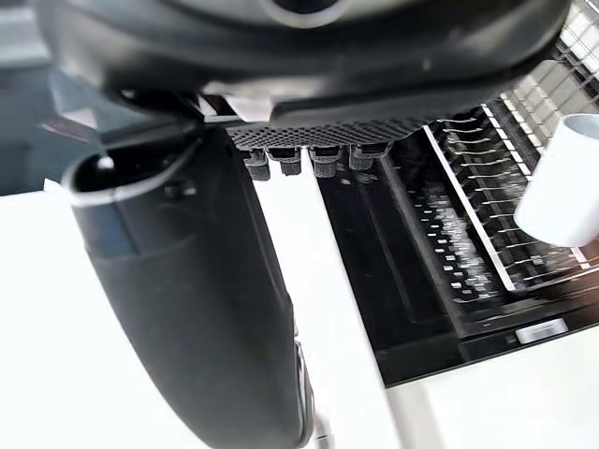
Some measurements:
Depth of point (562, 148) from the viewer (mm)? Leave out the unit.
256
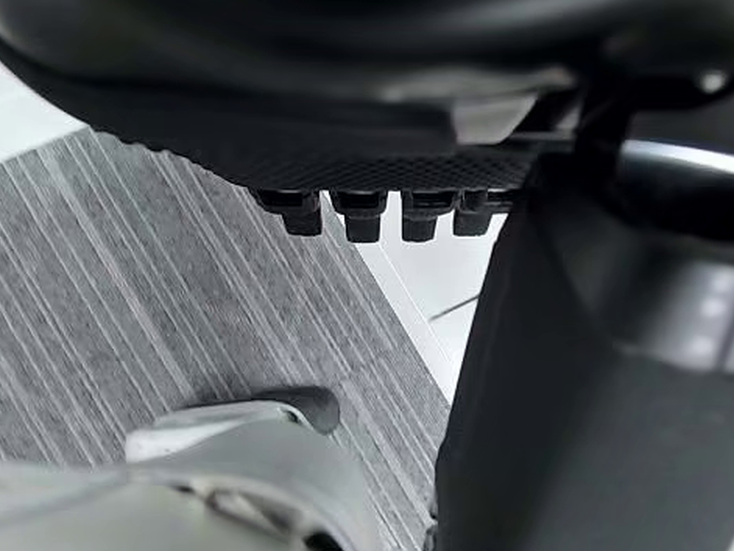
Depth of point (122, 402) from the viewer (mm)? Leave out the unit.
558
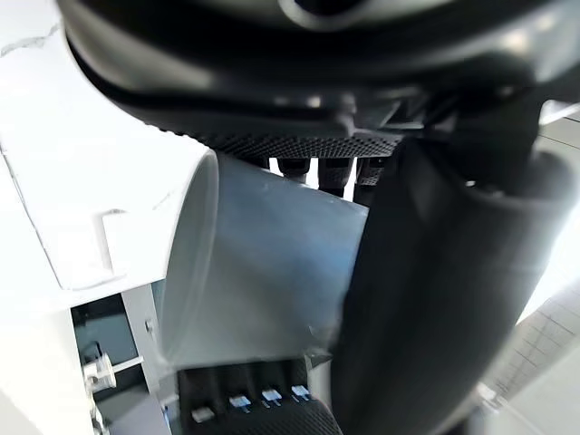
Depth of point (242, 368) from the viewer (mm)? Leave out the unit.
83
